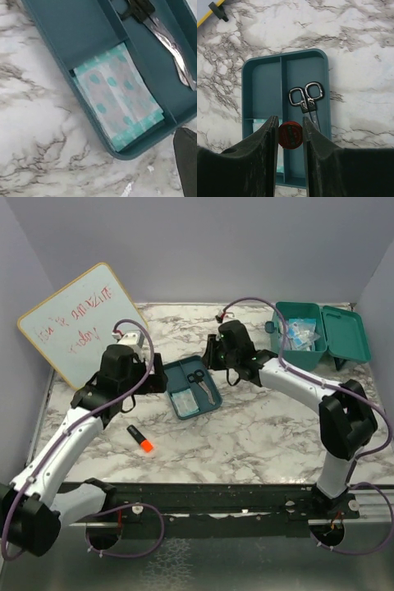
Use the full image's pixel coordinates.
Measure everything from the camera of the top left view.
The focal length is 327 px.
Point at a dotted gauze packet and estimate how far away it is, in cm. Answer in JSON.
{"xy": [119, 94], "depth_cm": 34.9}
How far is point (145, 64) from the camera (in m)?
0.358
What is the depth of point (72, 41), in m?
0.343
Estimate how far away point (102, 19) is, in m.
0.354
